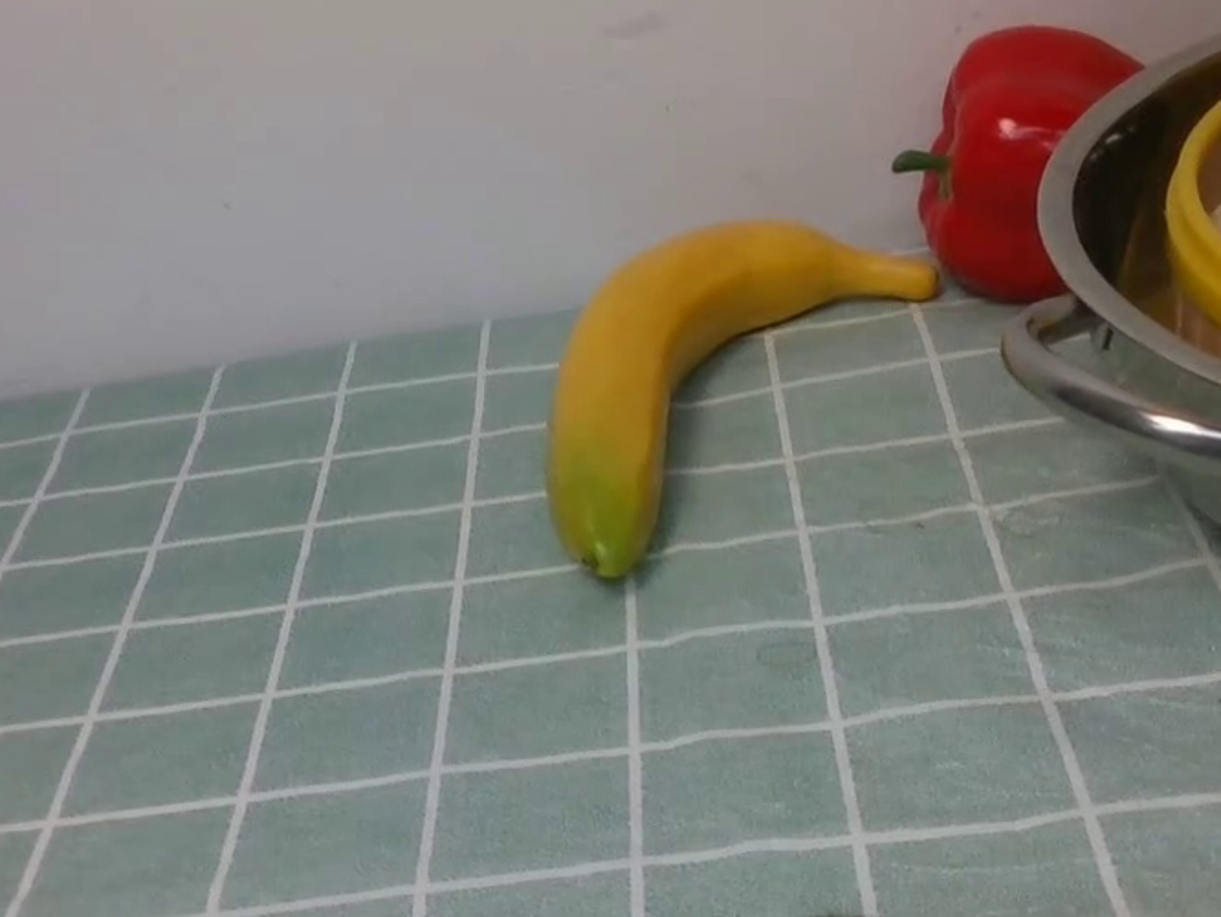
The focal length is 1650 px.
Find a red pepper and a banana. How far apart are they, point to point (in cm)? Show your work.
Red pepper: pixel (1040, 72), depth ≈ 48.2 cm
Banana: pixel (730, 277), depth ≈ 50.1 cm
Offset in the image plane ≈ 10.4 cm
Depth offset = 50.1 − 48.2 = 1.9 cm
Distance = √(offset in the image plane² + depth offset²) = √(10.4² + 1.9²) = 10.6 cm
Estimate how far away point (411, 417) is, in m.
0.513
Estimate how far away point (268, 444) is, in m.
0.511
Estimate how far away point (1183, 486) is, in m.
0.379
